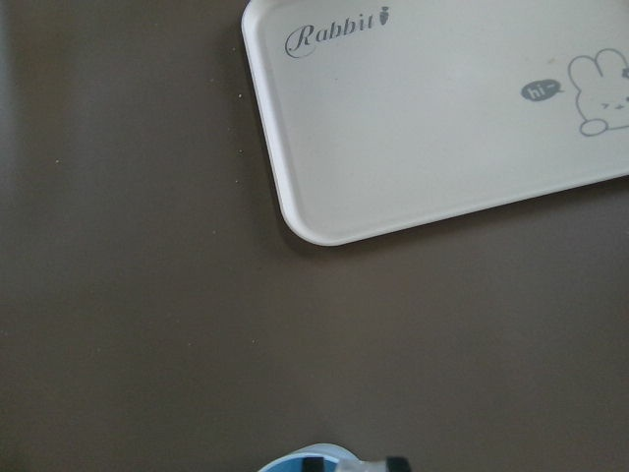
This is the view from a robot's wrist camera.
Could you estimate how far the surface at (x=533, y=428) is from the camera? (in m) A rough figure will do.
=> 0.28 m
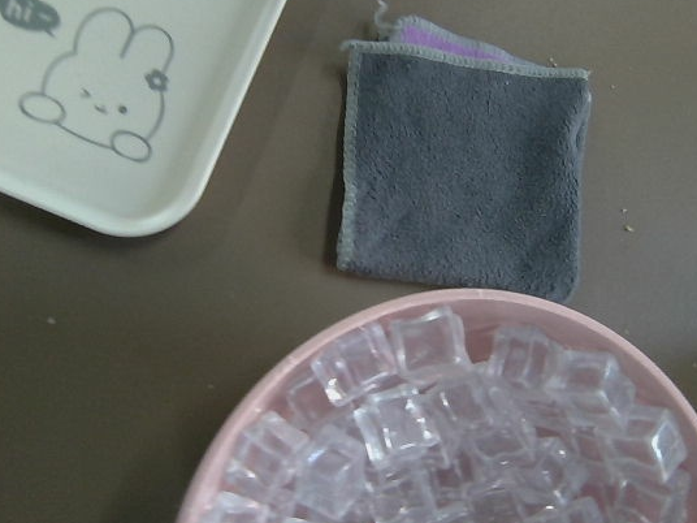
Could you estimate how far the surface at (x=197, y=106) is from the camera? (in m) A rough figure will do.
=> 0.31 m
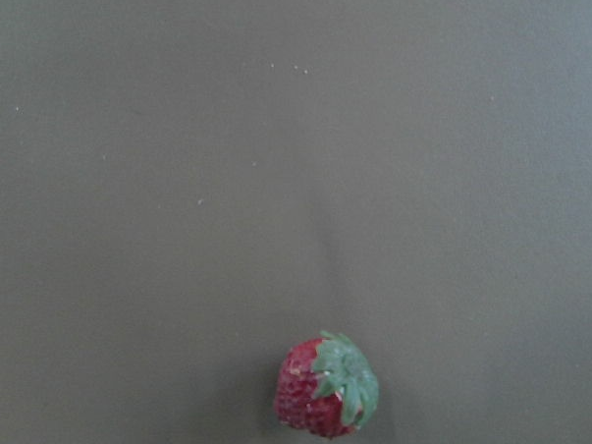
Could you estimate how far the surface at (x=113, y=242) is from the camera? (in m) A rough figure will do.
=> 0.18 m
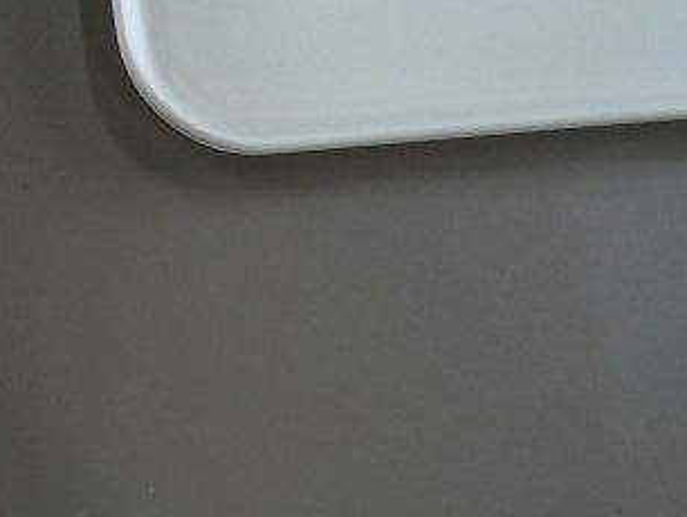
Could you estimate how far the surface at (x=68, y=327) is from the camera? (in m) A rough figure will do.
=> 0.25 m
